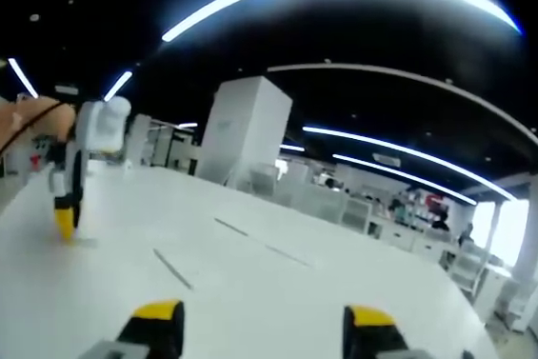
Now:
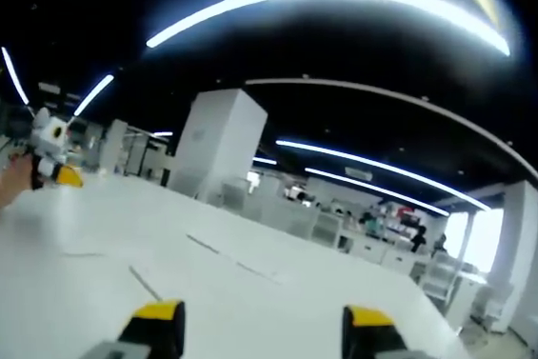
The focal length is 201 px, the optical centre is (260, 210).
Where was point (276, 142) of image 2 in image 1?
[303, 128]
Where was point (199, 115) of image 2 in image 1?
[223, 105]
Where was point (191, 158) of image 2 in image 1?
[218, 147]
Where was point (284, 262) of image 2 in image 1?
[314, 246]
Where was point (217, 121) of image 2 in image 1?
[242, 109]
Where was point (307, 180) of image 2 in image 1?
[335, 167]
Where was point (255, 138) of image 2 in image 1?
[281, 125]
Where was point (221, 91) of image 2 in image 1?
[244, 80]
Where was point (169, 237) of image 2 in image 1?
[197, 222]
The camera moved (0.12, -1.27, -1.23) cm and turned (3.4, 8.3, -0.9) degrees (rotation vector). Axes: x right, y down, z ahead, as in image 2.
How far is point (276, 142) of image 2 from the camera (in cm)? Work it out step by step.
Same point in image 1: (303, 128)
Lens distortion: too large to triangulate
Depth by eye ≈ 431.4 cm
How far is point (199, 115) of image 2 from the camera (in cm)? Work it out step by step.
Same point in image 1: (223, 105)
Lens distortion: too large to triangulate
Depth by eye ≈ 289.2 cm
